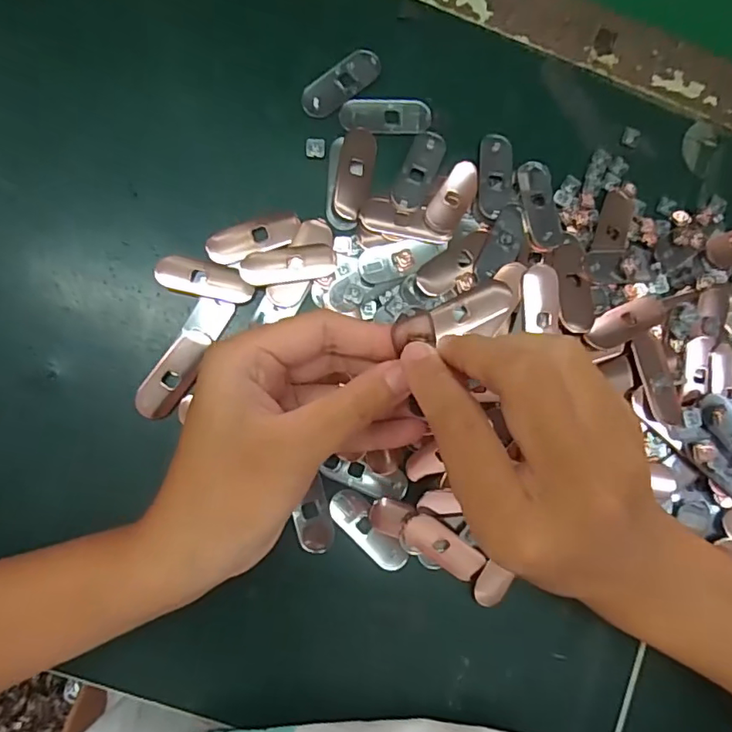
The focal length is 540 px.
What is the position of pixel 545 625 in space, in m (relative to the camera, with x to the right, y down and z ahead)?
(0.096, 0.139, 0.287)

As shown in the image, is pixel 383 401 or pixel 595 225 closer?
pixel 383 401

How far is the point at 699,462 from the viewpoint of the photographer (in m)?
0.280

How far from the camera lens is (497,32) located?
12.17 inches

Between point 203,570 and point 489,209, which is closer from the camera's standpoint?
point 203,570

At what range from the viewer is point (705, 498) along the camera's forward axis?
288 millimetres

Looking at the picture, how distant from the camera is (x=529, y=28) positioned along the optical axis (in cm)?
31.1

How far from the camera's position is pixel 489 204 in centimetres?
29.1

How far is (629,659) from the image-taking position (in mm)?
288

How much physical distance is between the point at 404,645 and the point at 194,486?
6.10 inches

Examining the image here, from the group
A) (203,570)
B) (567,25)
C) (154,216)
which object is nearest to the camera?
(203,570)

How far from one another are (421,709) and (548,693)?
2.72 inches

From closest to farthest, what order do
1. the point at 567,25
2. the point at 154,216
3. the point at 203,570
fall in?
the point at 203,570, the point at 154,216, the point at 567,25

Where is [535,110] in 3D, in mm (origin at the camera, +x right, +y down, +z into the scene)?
(97, -146, 307)

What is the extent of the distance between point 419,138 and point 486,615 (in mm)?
259

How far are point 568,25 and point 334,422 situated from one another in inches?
11.03

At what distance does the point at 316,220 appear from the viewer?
0.285 m

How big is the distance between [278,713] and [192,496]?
156 mm

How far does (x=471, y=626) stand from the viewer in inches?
11.09

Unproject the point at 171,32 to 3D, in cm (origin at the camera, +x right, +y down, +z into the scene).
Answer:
(-10.6, -18.1, 29.2)

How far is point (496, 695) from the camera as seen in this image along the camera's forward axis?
0.926 ft

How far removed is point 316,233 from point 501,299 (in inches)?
4.06
